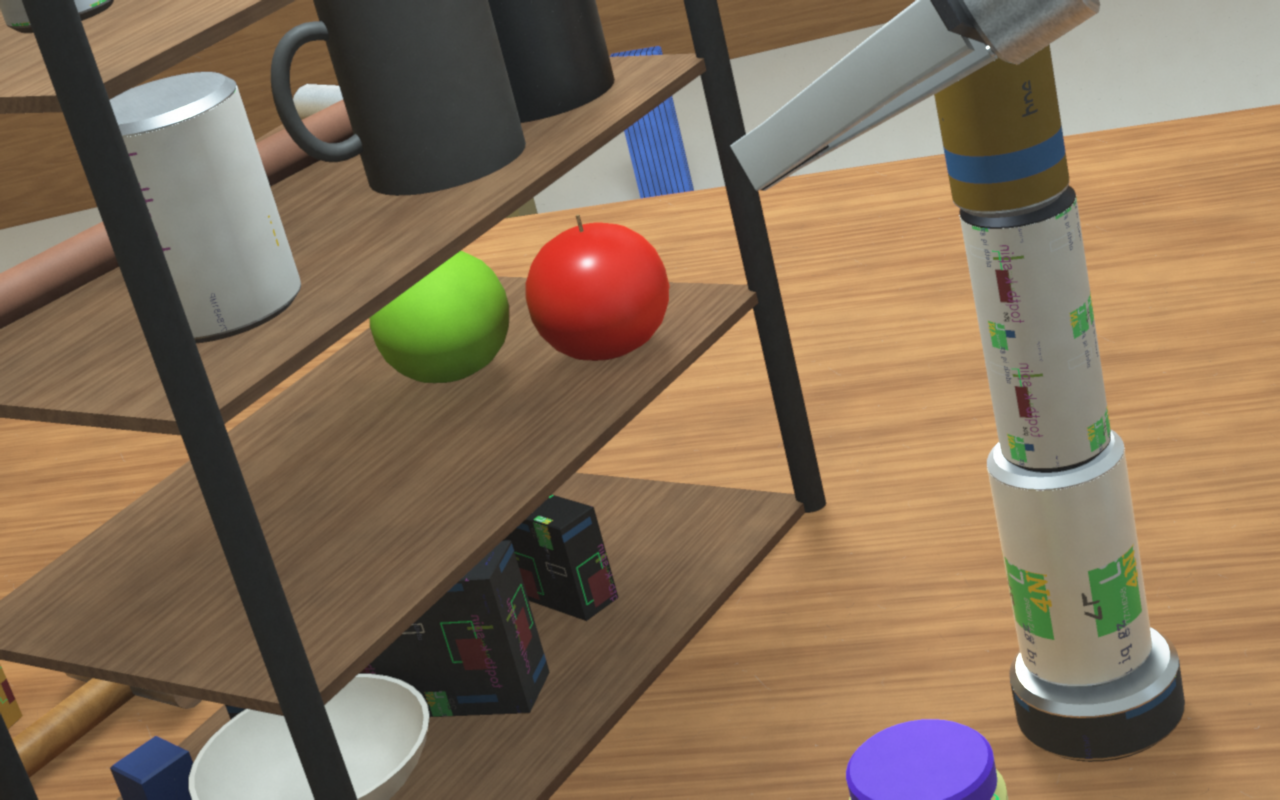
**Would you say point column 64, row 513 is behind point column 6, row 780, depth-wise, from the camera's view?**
Yes

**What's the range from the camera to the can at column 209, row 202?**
940 millimetres

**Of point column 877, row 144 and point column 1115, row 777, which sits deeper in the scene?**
Point column 877, row 144

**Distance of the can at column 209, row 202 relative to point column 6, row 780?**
376 millimetres

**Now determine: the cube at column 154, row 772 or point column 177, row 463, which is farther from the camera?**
Point column 177, row 463

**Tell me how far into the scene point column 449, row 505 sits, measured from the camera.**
1097 millimetres

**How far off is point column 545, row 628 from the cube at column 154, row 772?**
247 millimetres

